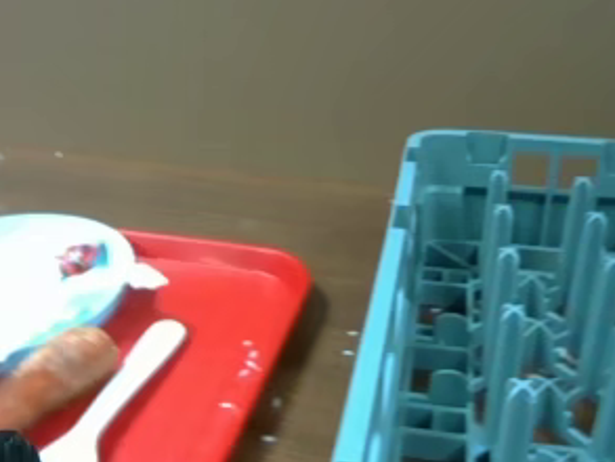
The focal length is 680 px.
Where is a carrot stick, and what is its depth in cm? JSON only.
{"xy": [74, 362], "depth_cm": 35.0}
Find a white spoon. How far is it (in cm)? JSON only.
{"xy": [68, 458], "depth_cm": 31.7}
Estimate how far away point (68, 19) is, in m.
0.65
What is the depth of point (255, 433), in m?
0.35
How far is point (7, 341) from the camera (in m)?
0.36
